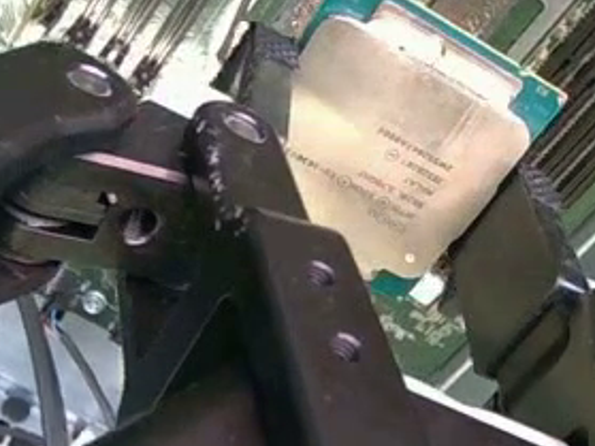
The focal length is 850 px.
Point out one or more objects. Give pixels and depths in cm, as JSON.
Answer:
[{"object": "cpu", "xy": [406, 135], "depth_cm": 14.8}]

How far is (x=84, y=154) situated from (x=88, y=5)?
0.462 feet

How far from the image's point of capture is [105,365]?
0.318m

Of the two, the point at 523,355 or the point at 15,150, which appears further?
the point at 523,355

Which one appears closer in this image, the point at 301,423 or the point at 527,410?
the point at 301,423

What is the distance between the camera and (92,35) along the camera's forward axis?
23.5 centimetres

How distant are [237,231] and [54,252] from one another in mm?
26

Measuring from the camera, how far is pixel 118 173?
10.5 centimetres

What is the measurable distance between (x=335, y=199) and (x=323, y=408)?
85 mm

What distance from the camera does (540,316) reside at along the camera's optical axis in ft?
0.421

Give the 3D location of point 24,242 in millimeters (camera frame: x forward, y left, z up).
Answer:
(103, 33, -2)

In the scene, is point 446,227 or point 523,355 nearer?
point 523,355

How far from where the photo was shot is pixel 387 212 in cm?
15.6

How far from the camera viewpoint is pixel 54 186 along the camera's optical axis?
10.4 cm

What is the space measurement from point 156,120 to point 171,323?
1.18 inches

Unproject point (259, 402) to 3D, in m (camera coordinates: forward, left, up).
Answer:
(0.079, 0.003, -0.016)

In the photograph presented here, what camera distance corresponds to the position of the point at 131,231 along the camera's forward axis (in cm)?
11.1

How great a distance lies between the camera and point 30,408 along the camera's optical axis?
32.9 cm
